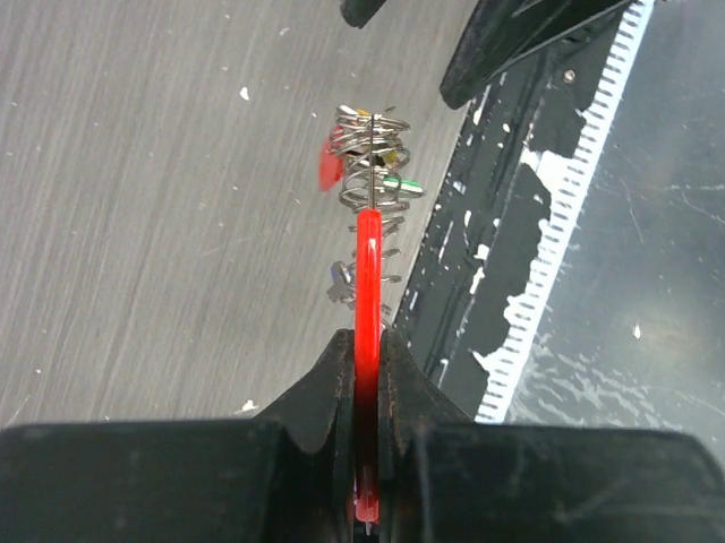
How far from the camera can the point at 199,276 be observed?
17.33 inches

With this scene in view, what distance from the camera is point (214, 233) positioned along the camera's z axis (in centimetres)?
43.8

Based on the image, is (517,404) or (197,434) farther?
(517,404)

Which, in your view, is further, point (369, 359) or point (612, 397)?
point (612, 397)

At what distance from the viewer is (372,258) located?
112 mm

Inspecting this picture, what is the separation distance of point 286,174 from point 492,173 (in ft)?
0.611

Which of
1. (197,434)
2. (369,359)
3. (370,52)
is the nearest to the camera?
(197,434)

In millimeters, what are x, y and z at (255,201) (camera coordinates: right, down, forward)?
(-95, -62, 438)

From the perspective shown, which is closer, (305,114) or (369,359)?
(369,359)

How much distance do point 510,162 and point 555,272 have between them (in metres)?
0.110

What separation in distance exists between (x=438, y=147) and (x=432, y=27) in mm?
106

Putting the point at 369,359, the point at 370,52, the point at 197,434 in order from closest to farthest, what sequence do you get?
1. the point at 197,434
2. the point at 369,359
3. the point at 370,52

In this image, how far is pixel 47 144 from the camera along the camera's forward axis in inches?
16.86

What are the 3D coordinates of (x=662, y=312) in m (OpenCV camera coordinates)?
(0.284, 0.039, 0.455)

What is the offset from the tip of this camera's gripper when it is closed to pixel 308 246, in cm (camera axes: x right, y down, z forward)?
(-4.9, -4.2, 29.3)

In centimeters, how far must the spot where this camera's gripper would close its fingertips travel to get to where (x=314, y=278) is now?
29.8

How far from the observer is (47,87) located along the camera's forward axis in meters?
0.425

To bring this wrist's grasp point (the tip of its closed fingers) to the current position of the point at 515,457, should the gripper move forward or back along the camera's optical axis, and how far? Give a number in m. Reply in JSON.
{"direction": "back", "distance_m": 0.117}

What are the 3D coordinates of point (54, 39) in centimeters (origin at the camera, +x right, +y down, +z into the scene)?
(-26.5, -20.0, 42.3)

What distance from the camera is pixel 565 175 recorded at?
0.445 metres

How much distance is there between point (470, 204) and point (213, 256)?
236mm

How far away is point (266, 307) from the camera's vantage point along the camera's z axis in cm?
44.4

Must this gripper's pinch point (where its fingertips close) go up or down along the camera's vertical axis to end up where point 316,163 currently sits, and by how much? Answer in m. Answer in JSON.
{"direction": "up", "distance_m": 0.115}

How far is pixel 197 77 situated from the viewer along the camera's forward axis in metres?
0.430

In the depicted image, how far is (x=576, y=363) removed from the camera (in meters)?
0.455

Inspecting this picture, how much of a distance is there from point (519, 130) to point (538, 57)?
0.068 meters

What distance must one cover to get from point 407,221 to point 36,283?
1.094 feet
